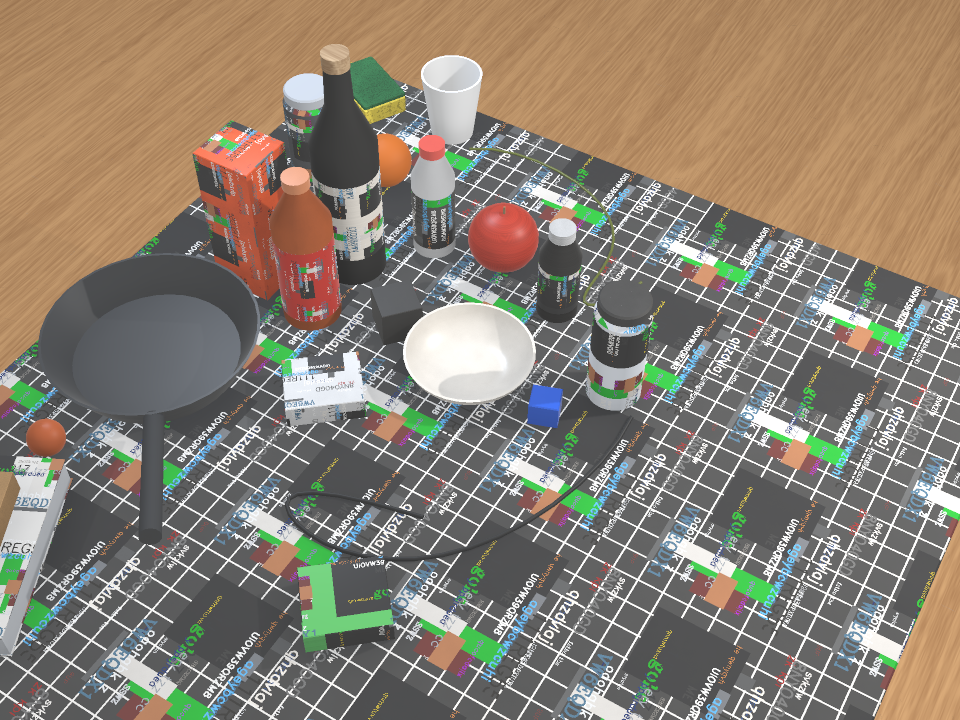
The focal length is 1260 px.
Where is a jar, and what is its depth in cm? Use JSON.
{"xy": [619, 344], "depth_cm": 128.4}
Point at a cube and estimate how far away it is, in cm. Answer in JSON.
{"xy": [395, 310], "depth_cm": 140.3}
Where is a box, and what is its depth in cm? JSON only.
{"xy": [323, 389], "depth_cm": 135.1}
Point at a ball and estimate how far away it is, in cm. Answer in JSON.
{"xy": [45, 437], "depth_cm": 129.9}
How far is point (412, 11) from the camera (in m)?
3.310
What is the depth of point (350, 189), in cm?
138.2
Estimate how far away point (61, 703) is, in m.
1.145
